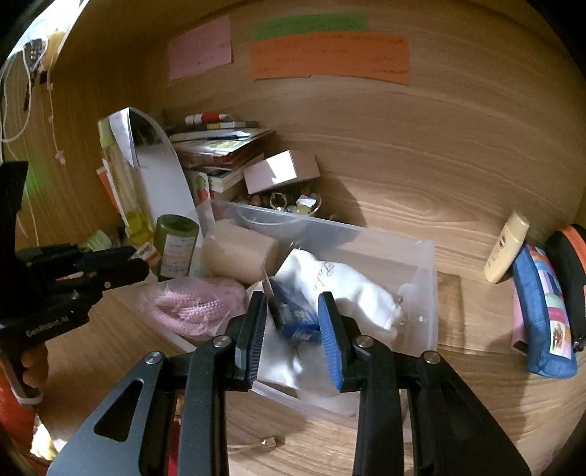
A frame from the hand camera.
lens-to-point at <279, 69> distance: 232 mm
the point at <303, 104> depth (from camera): 253 mm
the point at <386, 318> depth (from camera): 115 mm
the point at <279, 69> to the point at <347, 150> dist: 144 mm
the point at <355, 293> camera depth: 129 mm
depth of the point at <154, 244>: 177 mm
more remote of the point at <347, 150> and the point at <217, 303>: the point at <347, 150>
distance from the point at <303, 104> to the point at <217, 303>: 255 mm
